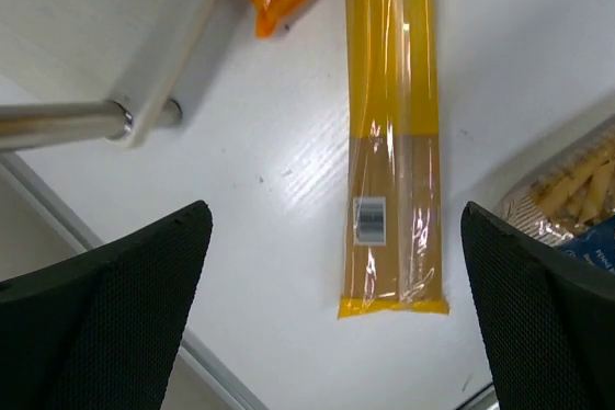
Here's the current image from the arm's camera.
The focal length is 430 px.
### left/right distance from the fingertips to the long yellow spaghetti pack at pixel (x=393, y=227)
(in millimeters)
37 mm to the right

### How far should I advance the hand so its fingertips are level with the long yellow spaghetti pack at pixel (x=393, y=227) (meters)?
0.08 m

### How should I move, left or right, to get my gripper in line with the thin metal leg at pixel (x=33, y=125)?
left

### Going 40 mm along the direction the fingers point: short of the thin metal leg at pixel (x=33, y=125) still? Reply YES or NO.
YES

